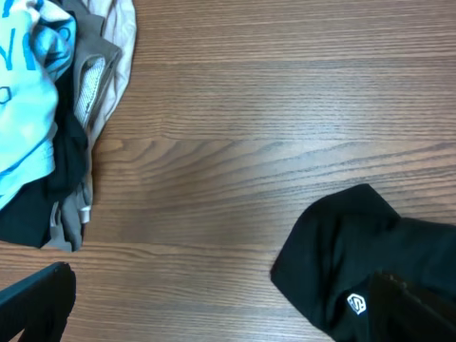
For moving the black garment at (351, 241) to the small white logo at (356, 300), state the direction in the image: up or down. down
if the gripper shifts left, is it moving toward the black garment at (351, 241)? Write 1 for yes and 0 for no. 0
Along the gripper's pointing axis, does a displacement of 400 mm leave the fingertips short of the plane level with the black garment at (351, 241)? Write 1 for yes and 0 for no. 0
Which sideways move, left or right, lines the gripper up with the small white logo at (356, 300)? right
